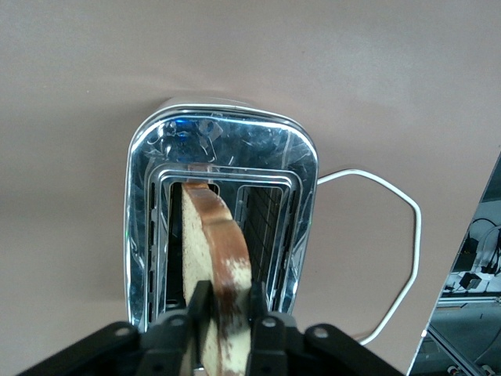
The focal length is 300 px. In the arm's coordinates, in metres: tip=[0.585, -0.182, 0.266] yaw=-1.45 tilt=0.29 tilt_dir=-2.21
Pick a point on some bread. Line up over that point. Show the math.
Bread: at (219, 251)
Spot straight below the gripper: (232, 299)
Offset right in the image ≈ -0.006 m
Offset up in the image ≈ 0.028 m
Image right, in the arm's axes = (cos(yaw), sin(yaw)) = (cos(-1.45), sin(-1.45)) = (0.121, -0.993)
Image up, in the arm's axes = (-sin(yaw), cos(yaw)) = (0.993, 0.121)
Move = offset right * image right + offset up * image up = -0.006 * (0.121, -0.993) + 0.028 * (0.993, 0.121) = (0.027, 0.009) m
New position = tip + move = (0.585, -0.182) + (0.027, 0.009) = (0.612, -0.173) m
Distance to move = sqrt(0.027^2 + 0.009^2) = 0.028 m
Lined up to begin with (within 0.02 m)? 0.028 >= 0.02, so no
